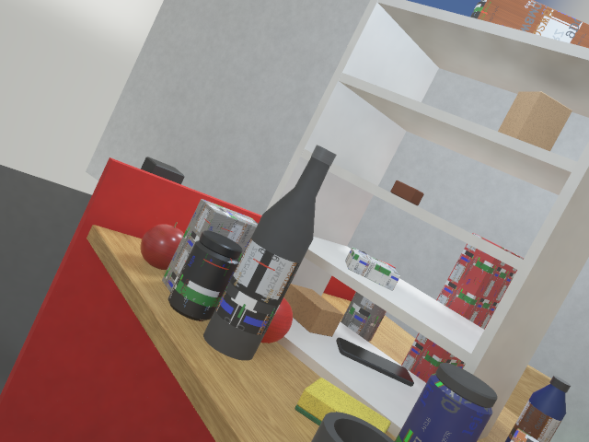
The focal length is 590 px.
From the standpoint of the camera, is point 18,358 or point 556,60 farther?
point 18,358

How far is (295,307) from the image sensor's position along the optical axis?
3.404 ft

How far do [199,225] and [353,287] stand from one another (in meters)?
0.254

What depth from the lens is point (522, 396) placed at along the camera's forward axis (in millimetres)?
2147

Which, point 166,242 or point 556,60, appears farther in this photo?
point 166,242

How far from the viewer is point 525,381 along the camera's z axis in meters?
2.149

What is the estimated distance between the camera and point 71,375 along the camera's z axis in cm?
116.2

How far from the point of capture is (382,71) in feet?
3.343

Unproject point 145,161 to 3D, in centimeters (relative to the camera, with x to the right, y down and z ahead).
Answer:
(-50.7, -20.3, 201.4)

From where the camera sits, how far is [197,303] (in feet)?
2.725

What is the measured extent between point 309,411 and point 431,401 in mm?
146

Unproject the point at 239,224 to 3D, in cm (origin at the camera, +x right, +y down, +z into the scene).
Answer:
(-8.4, 0.5, 90.0)

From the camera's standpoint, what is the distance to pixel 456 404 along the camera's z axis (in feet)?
2.160

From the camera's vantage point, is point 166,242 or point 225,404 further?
point 166,242

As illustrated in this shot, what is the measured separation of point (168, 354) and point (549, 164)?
0.539m

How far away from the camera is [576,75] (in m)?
0.803

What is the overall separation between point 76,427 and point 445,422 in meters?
0.851
